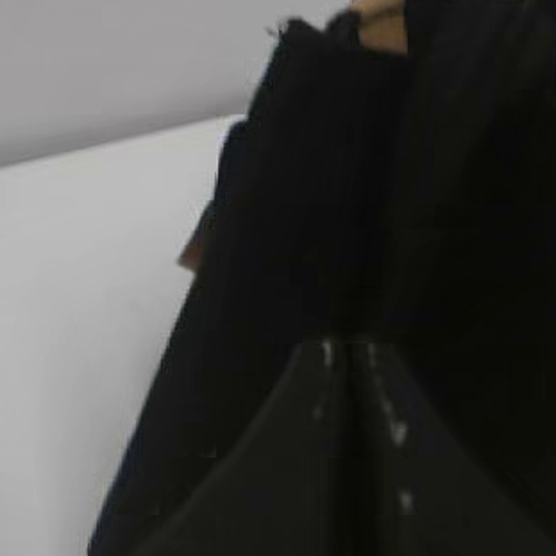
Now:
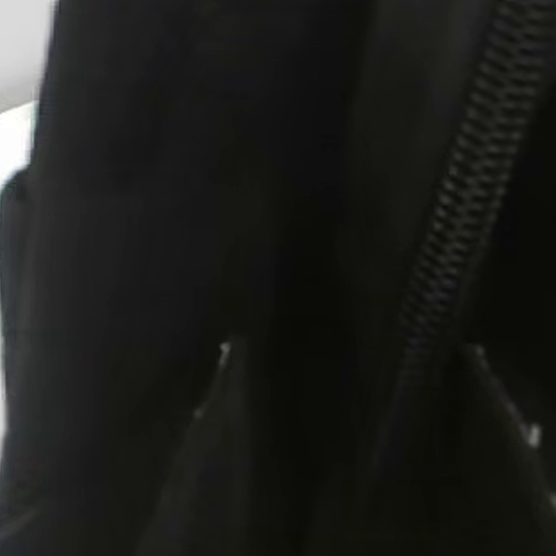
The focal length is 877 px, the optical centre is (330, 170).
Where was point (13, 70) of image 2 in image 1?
[188, 96]
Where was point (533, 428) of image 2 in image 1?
on the gripper
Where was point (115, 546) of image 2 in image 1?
on the gripper
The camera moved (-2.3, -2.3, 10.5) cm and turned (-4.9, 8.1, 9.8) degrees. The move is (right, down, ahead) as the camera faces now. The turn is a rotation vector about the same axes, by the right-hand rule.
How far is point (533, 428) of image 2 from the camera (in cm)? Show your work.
In image 1: it moves with the camera, so can't triangulate
Depth ≈ 9.1 cm
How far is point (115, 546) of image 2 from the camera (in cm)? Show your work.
In image 1: it moves with the camera, so can't triangulate
Depth ≈ 7.1 cm
